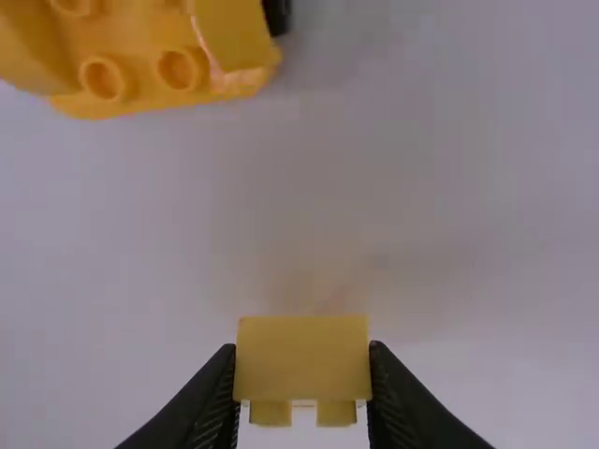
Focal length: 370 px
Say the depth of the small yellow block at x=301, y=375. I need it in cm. 8.7cm
